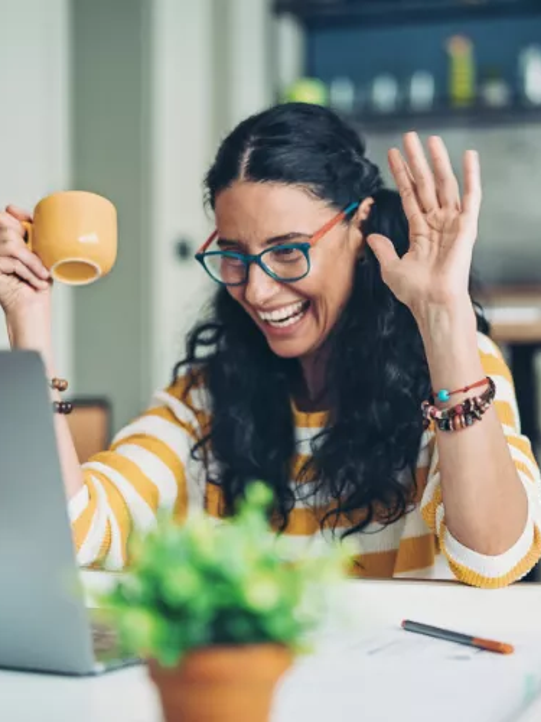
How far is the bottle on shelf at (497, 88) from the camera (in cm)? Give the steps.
Edge pixels: (494, 68), (494, 109)
Physical span across the view ≈ 17.9 cm
Span in pixels = 109 - 68 = 41 px
Focal length ≈ 1220 px
Distance = focal length × physical span / span in pixels = 1220 × 17.9 / 41 = 532.6 cm
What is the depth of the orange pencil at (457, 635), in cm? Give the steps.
Edge pixels: (400, 624), (513, 651)
Physical span across the view ≈ 9.0 cm
Span in pixels = √((513 - 400)² + (651 - 624)²) = 116 px
Distance = focal length × physical span / span in pixels = 1220 × 9.0 / 116 = 94.7 cm
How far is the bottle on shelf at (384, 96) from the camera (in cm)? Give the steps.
Edge pixels: (384, 74), (384, 113)
Physical span across the view ≈ 17.7 cm
Span in pixels = 113 - 74 = 39 px
Distance = focal length × physical span / span in pixels = 1220 × 17.7 / 39 = 553.7 cm
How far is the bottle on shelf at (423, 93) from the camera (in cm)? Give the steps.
Edge pixels: (422, 70), (420, 112)
Physical span across the view ≈ 18.8 cm
Span in pixels = √((422 - 420)² + (112 - 70)²) = 42 px
Distance = focal length × physical span / span in pixels = 1220 × 18.8 / 42 = 546.1 cm
